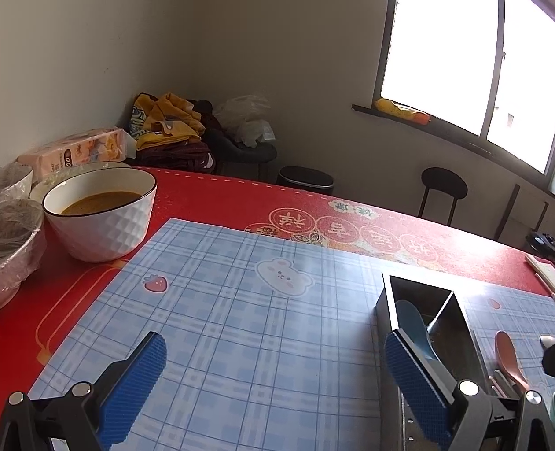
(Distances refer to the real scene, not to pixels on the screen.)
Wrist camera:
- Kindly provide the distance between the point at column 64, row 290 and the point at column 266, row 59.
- about 1.15m
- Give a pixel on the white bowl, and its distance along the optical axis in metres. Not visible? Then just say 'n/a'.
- column 100, row 217, 0.22m
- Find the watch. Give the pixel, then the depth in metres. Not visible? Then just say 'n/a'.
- n/a
